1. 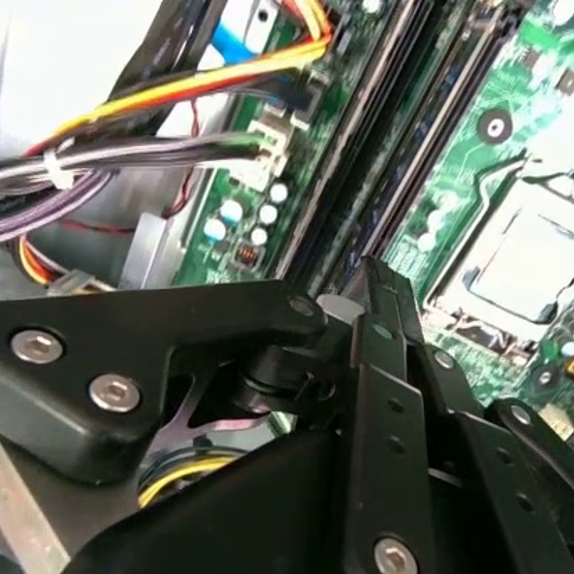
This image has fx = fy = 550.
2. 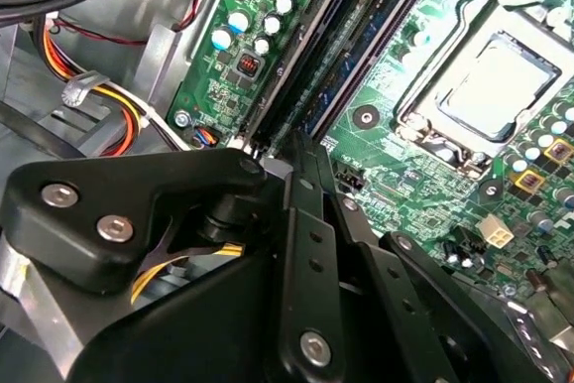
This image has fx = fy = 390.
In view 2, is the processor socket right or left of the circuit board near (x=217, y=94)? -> right
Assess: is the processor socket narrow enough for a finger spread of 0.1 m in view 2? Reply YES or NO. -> YES
